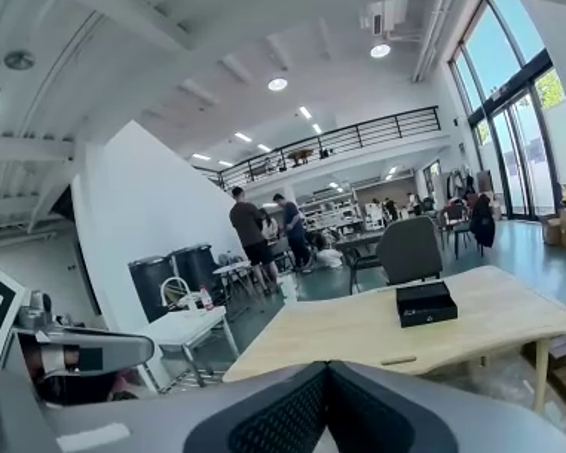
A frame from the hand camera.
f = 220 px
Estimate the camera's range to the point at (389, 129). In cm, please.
Roughly 604.6 cm
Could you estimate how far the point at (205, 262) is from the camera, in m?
Roughly 3.435 m
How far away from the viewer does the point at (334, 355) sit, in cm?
Roughly 71.7 cm
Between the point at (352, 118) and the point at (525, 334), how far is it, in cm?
Roughly 725.2 cm
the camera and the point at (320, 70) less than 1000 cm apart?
Yes
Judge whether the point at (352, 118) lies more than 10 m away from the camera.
No
